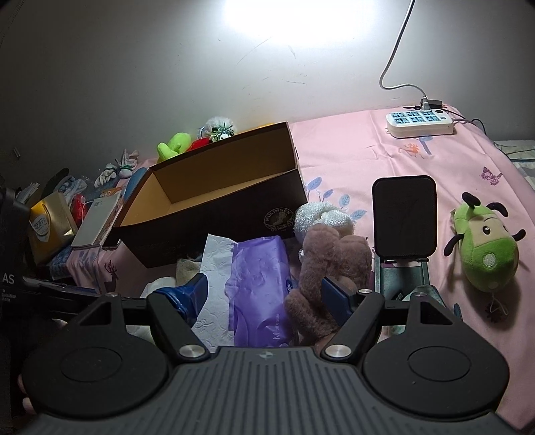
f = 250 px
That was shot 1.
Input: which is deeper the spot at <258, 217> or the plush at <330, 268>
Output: The spot at <258, 217>
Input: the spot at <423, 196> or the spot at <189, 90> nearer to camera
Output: The spot at <423, 196>
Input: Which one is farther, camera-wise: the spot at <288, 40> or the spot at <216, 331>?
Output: The spot at <288, 40>
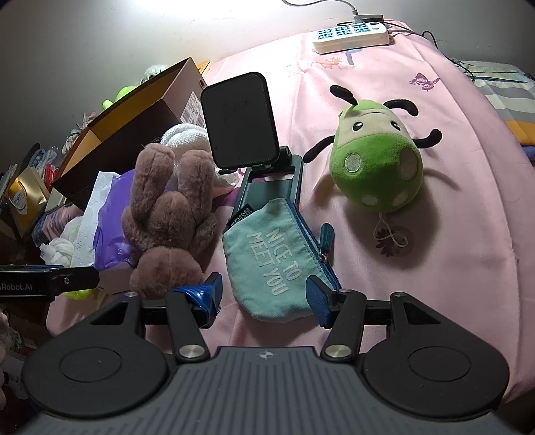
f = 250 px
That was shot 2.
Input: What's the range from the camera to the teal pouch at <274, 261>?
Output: 20.6 centimeters
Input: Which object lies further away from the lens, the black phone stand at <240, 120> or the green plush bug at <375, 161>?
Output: The black phone stand
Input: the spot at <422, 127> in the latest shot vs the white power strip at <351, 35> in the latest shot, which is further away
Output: The white power strip at <351, 35> in the latest shot
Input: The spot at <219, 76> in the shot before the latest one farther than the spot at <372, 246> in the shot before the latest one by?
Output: 35.0 centimeters
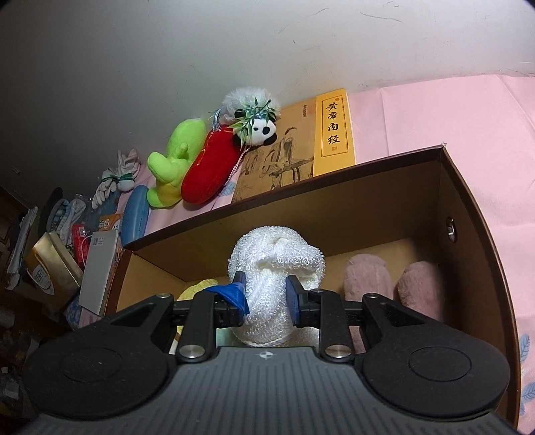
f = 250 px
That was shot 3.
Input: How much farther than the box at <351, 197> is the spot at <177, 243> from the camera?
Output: 6.6 centimeters
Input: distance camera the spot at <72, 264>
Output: 55.6 centimeters
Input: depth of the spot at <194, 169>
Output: 40.3 centimeters
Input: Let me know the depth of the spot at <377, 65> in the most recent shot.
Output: 33.1 centimeters
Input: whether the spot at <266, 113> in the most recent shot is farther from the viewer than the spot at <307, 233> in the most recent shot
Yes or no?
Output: Yes
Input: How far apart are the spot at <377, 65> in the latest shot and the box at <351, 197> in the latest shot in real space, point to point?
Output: 30.4 centimeters
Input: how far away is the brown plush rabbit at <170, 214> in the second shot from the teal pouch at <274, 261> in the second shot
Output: 10.2 centimeters
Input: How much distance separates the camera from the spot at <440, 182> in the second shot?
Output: 19.8 centimeters
